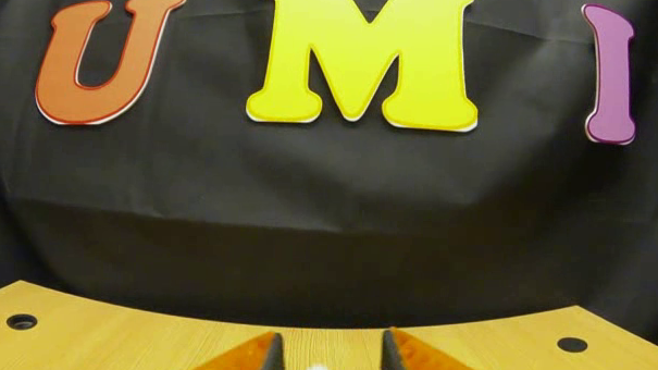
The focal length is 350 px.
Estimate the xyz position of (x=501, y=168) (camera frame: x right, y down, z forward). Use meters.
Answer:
(0.263, -0.030, 0.484)

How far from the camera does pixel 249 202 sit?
1.557ft

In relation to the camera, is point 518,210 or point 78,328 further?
point 518,210

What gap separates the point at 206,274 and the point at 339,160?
27.3cm

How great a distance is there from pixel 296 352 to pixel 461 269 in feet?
0.926

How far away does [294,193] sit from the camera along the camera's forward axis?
1.565 feet

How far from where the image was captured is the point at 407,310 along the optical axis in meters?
0.495

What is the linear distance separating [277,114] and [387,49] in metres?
0.198

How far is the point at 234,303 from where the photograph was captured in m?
0.481

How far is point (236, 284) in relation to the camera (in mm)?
479

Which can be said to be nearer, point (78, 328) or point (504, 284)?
point (78, 328)

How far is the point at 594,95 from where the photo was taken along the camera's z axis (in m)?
0.471

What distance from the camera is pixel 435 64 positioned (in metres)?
0.482

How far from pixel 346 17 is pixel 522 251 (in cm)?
50.9

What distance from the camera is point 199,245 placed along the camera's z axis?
47.4 centimetres

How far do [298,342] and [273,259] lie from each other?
139 millimetres

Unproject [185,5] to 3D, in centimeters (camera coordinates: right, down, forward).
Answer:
(-23.7, -33.3, 46.5)

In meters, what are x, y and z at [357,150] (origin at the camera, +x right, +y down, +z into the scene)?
(0.039, -0.054, 0.480)

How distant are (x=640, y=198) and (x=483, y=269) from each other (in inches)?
15.20

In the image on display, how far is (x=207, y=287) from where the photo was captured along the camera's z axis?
0.478 metres
